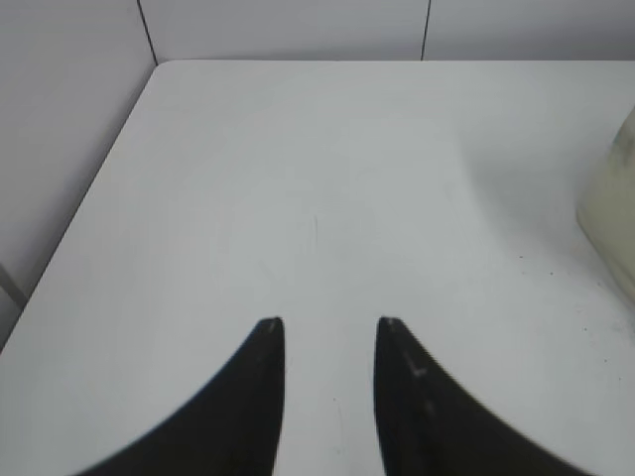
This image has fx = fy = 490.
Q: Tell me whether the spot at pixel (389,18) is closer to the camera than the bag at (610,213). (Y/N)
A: N
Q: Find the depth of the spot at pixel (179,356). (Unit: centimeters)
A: Approximately 39.1 cm
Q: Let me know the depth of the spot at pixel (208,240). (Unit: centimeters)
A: Approximately 47.5 cm
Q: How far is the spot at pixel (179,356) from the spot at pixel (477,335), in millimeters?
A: Approximately 242 mm
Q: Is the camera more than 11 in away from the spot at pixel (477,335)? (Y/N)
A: Y
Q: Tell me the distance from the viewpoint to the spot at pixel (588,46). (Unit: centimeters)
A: Approximately 73.1 cm
